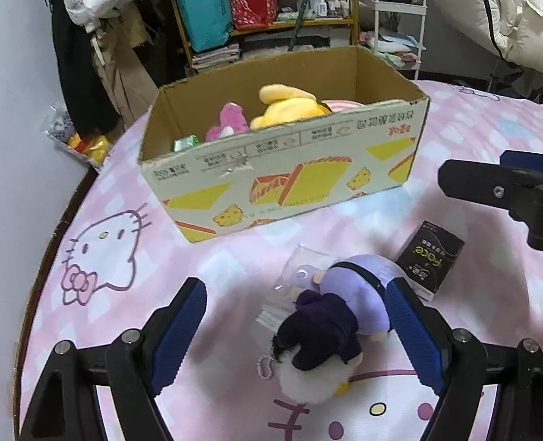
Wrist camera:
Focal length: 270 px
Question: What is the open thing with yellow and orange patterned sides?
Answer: A cardboard box

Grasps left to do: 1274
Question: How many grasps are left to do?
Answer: 1274 grasps

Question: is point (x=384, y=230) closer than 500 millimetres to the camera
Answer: yes

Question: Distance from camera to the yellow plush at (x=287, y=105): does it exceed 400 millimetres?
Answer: no

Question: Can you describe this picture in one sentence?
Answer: Black gripper fingers reach toward a purple and dark soft item on a pink patterned bedspread, with an open box of toys behind it.

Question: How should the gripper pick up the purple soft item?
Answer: Squeeze it gently around the middle

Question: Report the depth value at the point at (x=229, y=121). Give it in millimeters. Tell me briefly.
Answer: It's roughly 280 millimetres from the lens.

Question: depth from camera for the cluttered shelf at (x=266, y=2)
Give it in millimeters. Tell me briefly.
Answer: 739 millimetres from the camera.

